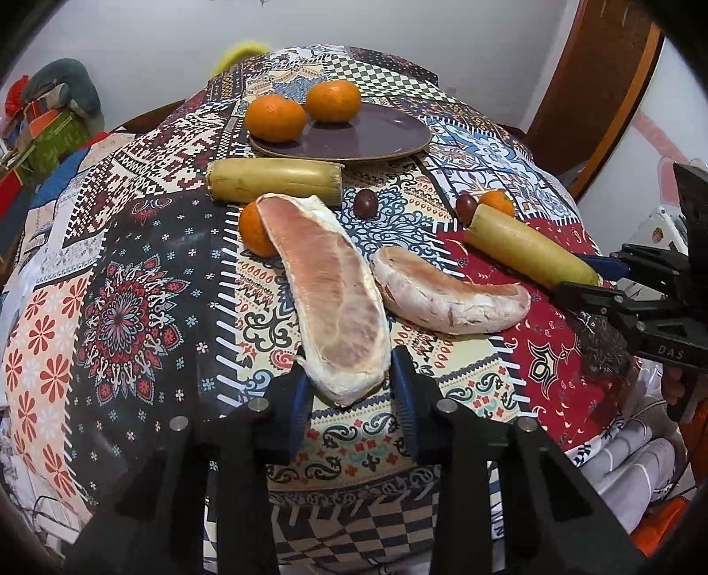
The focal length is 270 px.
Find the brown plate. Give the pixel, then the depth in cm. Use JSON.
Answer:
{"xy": [390, 137], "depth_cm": 26.4}

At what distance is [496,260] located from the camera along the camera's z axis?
179 millimetres

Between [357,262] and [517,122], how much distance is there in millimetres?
2490

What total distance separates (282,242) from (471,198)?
15.2 centimetres

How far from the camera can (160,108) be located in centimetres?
56.9

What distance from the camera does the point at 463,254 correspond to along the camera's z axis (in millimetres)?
180

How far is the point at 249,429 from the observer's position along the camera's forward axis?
6.5 cm

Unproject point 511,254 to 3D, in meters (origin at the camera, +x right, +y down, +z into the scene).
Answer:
(0.106, -0.021, 0.161)

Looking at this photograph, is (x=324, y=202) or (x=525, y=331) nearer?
(x=525, y=331)

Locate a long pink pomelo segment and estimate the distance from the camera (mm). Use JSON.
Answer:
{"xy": [332, 292], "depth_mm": 122}

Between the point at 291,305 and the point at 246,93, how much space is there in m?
0.438

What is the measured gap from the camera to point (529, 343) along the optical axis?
13.3 cm

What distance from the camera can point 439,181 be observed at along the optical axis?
0.740 ft

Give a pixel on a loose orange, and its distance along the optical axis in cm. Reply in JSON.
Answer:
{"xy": [252, 230], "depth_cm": 14.6}

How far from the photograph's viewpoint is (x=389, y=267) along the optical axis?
144mm

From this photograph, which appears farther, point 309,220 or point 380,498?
point 309,220

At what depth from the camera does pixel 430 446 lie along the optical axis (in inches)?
2.53

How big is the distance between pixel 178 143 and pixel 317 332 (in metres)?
0.283

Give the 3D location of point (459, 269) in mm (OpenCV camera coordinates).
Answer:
(69, -11, 170)

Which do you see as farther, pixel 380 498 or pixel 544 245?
pixel 544 245
